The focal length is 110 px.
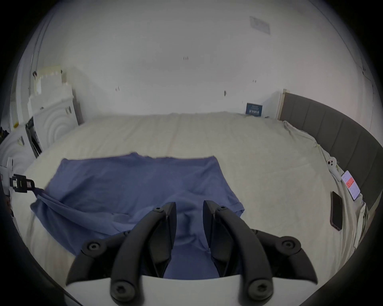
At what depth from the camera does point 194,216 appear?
0.192 metres

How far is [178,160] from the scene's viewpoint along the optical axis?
1.083 feet

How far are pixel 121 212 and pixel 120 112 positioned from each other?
1049 millimetres

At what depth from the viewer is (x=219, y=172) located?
296 mm

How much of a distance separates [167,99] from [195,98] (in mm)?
241

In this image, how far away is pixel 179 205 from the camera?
0.692ft

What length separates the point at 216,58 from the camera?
0.694m

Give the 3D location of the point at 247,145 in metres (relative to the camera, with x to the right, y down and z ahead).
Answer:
(0.227, -0.033, 0.428)

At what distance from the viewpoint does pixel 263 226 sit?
171mm

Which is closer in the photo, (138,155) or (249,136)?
(138,155)

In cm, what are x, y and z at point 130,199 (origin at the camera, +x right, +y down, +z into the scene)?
(-13.7, 10.4, 21.6)

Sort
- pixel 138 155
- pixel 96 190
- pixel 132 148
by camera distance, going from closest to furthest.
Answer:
pixel 96 190 → pixel 138 155 → pixel 132 148

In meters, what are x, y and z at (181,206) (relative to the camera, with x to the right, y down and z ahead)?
(-0.020, 0.106, 0.209)

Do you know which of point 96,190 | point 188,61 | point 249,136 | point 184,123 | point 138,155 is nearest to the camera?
point 96,190

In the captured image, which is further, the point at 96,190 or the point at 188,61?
the point at 188,61

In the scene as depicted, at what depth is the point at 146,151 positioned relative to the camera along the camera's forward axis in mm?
381

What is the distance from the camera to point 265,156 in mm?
362

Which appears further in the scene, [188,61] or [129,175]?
[188,61]

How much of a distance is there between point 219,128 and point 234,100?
0.519 metres

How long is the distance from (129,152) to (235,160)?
365 mm

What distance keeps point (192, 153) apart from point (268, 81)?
1053mm

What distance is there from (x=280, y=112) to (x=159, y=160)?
46.05 inches

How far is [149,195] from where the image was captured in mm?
228
